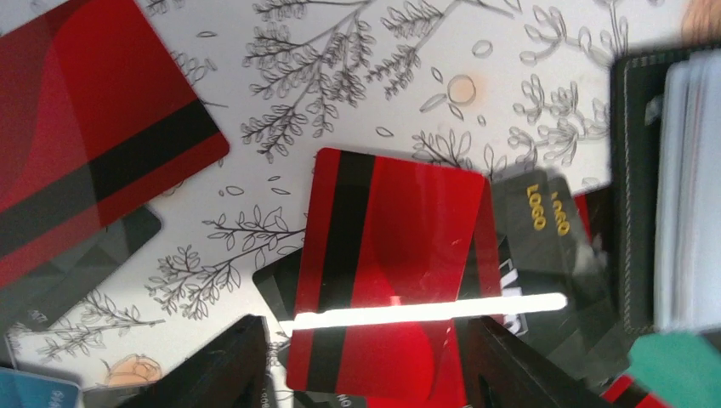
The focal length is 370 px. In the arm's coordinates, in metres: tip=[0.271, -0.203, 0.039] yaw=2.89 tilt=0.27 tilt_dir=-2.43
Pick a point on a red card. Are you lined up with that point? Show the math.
Red card: pixel (111, 135)
Going straight down, the gripper lands at: (355, 287)
Gap right in the picture ≈ -0.069 m
Gap up in the picture ≈ 0.051 m
Picture right, in the arm's axes = (cos(yaw), sin(yaw)) = (cos(2.89), sin(2.89)) = (-0.969, 0.249)
Picture up, in the arm's axes = (-sin(yaw), cos(yaw)) = (-0.249, -0.969)
Move = gap right × picture right + gap up × picture up = -0.069 × (-0.969, 0.249) + 0.051 × (-0.249, -0.969) = (0.054, -0.067) m
New position = tip + move = (0.271, -0.203) + (0.054, -0.067) = (0.325, -0.270) m
Length of the move = √(0.054² + (-0.067)²) = 0.086 m
Lined up (within 0.02 m)? 0.086 ≥ 0.02, so no
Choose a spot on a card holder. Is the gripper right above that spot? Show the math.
Card holder: pixel (639, 70)
Going straight down, the gripper lands at: (355, 287)
Gap right in the picture ≈ 0.094 m
Gap up in the picture ≈ 0.069 m
Picture right, in the arm's axes = (cos(yaw), sin(yaw)) = (cos(2.89), sin(2.89)) = (-0.969, 0.249)
Picture up, in the arm's axes = (-sin(yaw), cos(yaw)) = (-0.249, -0.969)
Move = gap right × picture right + gap up × picture up = 0.094 × (-0.969, 0.249) + 0.069 × (-0.249, -0.969) = (-0.108, -0.043) m
New position = tip + move = (0.271, -0.203) + (-0.108, -0.043) = (0.163, -0.246) m
Length of the move = √((-0.108)² + (-0.043)²) = 0.116 m
Lined up (within 0.02 m)? 0.116 ≥ 0.02, so no
